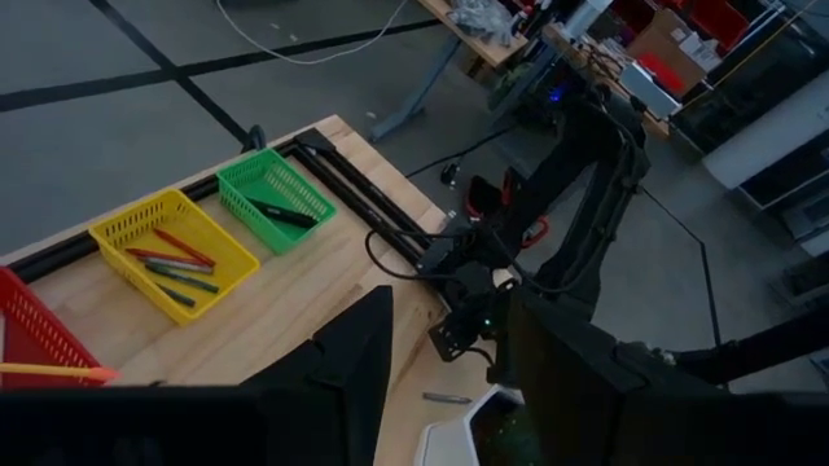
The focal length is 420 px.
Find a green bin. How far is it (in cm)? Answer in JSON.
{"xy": [263, 180], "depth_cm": 68.5}
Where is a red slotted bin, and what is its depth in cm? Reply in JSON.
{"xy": [39, 342], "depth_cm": 40.1}
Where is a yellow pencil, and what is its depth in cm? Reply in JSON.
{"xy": [105, 374], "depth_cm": 37.2}
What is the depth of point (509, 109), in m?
2.250
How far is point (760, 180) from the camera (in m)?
5.215
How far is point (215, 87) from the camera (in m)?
1.996
